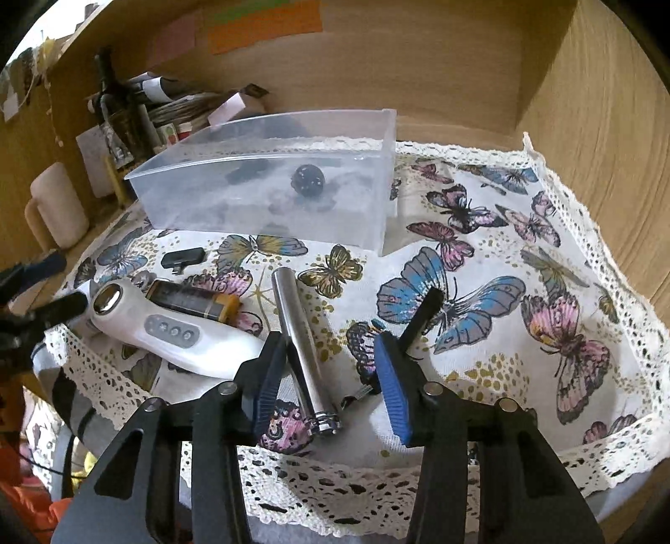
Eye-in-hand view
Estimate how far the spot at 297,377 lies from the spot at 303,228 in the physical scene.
11.6 cm

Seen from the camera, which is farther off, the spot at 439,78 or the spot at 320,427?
the spot at 439,78

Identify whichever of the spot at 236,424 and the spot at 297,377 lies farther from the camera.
the spot at 297,377

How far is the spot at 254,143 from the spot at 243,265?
23.6 cm

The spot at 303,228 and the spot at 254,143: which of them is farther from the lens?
the spot at 254,143

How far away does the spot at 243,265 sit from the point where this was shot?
18.7 cm

